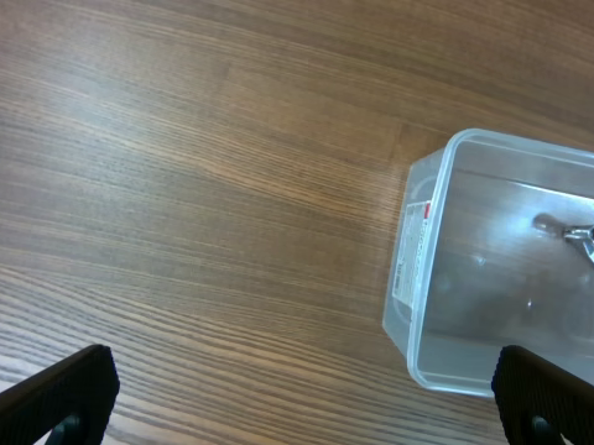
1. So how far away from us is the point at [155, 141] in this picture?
Maybe 34.8 centimetres.
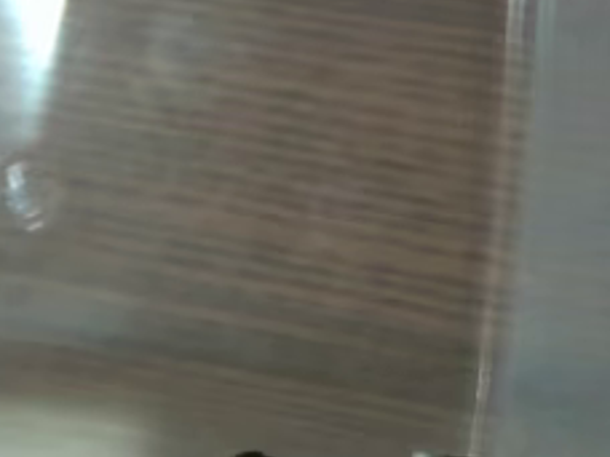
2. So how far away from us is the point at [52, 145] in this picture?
Maybe 15.9 centimetres.
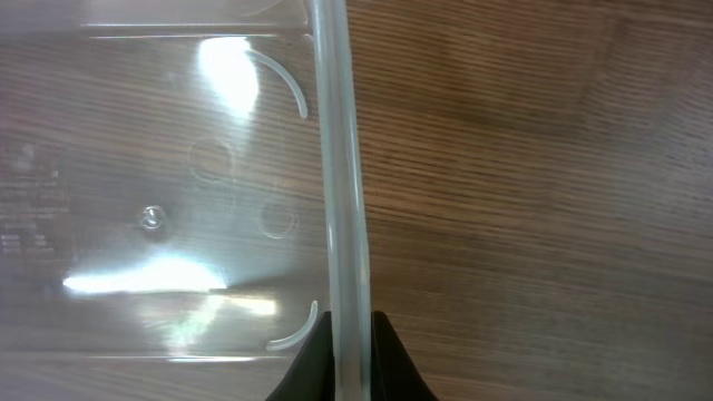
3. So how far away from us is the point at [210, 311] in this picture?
Maybe 18.7 centimetres.
